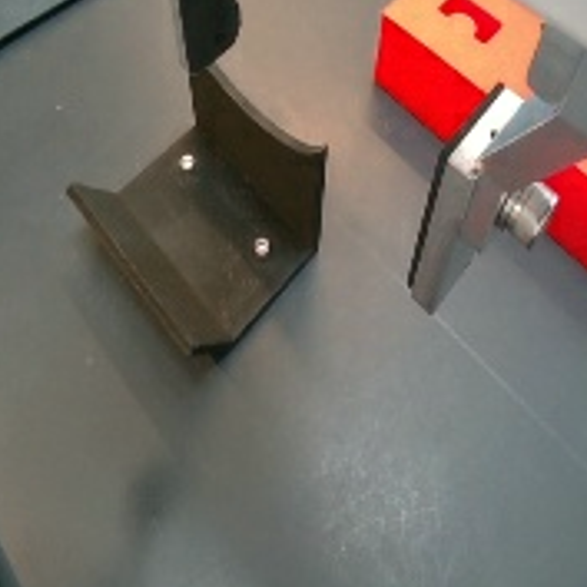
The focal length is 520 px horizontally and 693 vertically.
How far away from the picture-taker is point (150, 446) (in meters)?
0.29

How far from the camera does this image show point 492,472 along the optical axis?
29.2cm

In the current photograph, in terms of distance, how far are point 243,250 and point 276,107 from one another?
0.359ft

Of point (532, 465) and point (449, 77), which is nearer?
point (532, 465)

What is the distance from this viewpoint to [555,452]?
297mm

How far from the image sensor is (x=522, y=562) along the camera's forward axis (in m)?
0.27

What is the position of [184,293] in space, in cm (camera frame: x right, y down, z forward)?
(-6.6, 0.0, 31.3)

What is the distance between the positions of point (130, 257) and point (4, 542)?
0.13m

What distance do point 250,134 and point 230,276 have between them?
0.225 feet

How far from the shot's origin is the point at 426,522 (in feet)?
0.92

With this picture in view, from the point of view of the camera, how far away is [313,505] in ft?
0.93

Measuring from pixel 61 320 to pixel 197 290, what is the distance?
0.283ft

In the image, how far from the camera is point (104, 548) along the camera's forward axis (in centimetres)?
27.2

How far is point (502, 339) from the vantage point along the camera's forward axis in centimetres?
32.4

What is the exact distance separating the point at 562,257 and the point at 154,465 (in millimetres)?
279

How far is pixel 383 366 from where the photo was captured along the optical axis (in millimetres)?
315

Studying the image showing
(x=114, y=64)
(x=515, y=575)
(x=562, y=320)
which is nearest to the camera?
(x=515, y=575)

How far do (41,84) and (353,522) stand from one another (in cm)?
34.1

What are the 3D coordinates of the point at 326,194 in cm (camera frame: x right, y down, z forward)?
(2.3, -5.3, 36.5)

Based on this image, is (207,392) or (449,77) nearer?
(207,392)

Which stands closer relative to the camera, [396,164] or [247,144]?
[247,144]

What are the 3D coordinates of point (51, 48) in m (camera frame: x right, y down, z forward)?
(-0.204, -0.155, 0.420)

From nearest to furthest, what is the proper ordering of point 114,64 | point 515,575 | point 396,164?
point 515,575
point 396,164
point 114,64
